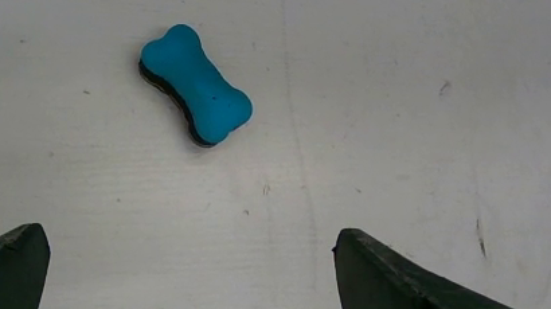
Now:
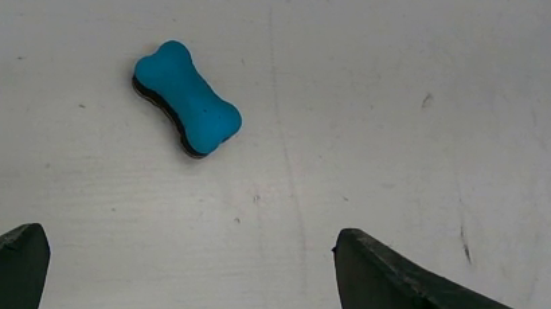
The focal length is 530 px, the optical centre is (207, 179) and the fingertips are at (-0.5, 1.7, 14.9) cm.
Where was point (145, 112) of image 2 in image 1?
[152, 99]
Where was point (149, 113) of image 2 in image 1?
[156, 100]
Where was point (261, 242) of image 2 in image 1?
[270, 235]
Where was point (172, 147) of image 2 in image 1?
[180, 135]
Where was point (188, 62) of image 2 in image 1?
[197, 47]
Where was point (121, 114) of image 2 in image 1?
[127, 101]
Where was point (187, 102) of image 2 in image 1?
[195, 89]
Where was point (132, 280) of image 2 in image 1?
[137, 273]
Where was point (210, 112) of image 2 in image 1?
[219, 99]
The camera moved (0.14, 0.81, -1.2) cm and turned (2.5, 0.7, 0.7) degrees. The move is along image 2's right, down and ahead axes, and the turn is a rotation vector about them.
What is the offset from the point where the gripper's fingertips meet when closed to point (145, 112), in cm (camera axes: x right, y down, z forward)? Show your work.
Same point in image 1: (152, 99)
Lens distortion: small
Without the rotation = (152, 99) rotated by (-2.5, -0.7, -0.7) degrees = (145, 123)
Disparity in y = 123 − 112 = 11 px
Pixels from centre = 123 − 179 = -56 px
Depth = (focal length × move down − pixels from centre × move ahead) ÷ disparity = (530 × 0.81 − (-56) × (-1.2)) ÷ 11 = (429.3 − 67.2) ÷ 11 = 362.1 ÷ 11 = 32.9 cm
Right of the camera = (x − centre x) × depth ÷ focal length = (145 − 207) × 32.9 ÷ 530 = -3.8 cm
Down from the camera = (y − centre y) × depth ÷ focal length = (112 − 179) × 32.9 ÷ 530 = -4.2 cm
From the fingertips = (right, down, depth) − fingertips = (-3.8, -4.2, 32.9) − (-0.5, 1.7, 14.9) = (-3.3, -5.9, 18.0) cm
Between the fingers? no
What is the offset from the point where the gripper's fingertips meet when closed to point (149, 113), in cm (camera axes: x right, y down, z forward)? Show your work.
Same point in image 1: (156, 100)
Lens distortion: small
Without the rotation = (156, 100) rotated by (-2.5, -0.7, -0.7) degrees = (149, 124)
Disparity in y = 124 − 113 = 11 px
Pixels from centre = 124 − 179 = -55 px
Depth = (focal length × move down − pixels from centre × move ahead) ÷ disparity = (530 × 0.81 − (-55) × (-1.2)) ÷ 11 = (429.3 − 66) ÷ 11 = 363.3 ÷ 11 = 33.0 cm
Right of the camera = (x − centre x) × depth ÷ focal length = (149 − 207) × 33.0 ÷ 530 = -3.6 cm
Down from the camera = (y − centre y) × depth ÷ focal length = (113 − 179) × 33.0 ÷ 530 = -4.1 cm
From the fingertips = (right, down, depth) − fingertips = (-3.6, -4.1, 33.0) − (-0.5, 1.7, 14.9) = (-3.1, -5.8, 18.1) cm
Between the fingers? no
